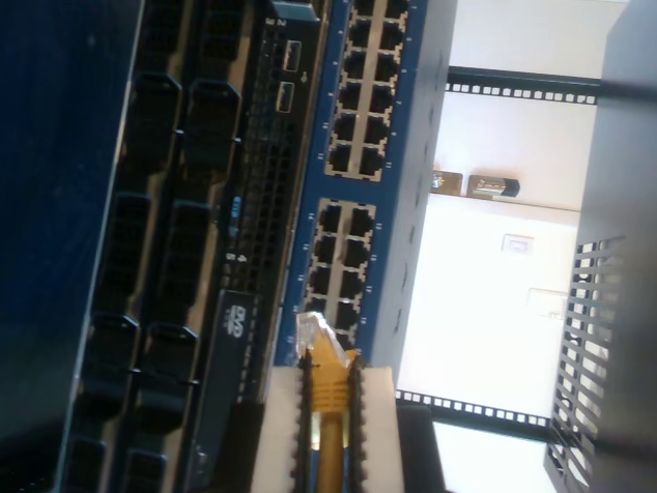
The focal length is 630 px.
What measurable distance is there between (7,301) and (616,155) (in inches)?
19.88

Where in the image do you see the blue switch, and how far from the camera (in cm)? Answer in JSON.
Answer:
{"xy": [375, 153], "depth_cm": 28.3}

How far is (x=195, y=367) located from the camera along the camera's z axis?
28.0 cm

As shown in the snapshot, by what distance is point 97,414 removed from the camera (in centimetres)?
28.3

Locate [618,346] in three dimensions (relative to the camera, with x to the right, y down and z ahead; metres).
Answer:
(0.209, 0.072, 0.455)

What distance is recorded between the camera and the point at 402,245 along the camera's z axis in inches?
13.31

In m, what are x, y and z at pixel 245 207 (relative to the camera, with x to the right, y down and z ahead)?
(-0.037, -0.017, 0.279)

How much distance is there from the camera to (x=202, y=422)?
0.913 feet

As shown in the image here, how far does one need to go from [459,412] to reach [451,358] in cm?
8.6

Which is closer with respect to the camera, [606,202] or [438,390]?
[606,202]

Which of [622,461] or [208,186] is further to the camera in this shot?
[622,461]

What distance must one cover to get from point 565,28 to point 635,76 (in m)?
0.429

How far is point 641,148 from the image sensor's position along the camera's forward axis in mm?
479

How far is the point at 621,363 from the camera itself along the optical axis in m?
0.443

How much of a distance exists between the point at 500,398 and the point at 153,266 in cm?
82.5

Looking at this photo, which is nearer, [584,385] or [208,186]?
[208,186]

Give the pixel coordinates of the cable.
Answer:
(330, 434)

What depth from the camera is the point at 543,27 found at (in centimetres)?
93.2

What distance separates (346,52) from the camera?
0.940ft
